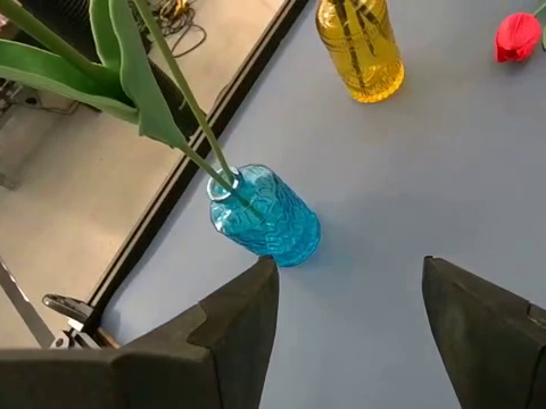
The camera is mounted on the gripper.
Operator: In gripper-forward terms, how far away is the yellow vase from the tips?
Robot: ~24.6 centimeters
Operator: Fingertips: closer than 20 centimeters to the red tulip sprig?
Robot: No
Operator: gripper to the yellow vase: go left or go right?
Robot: Right
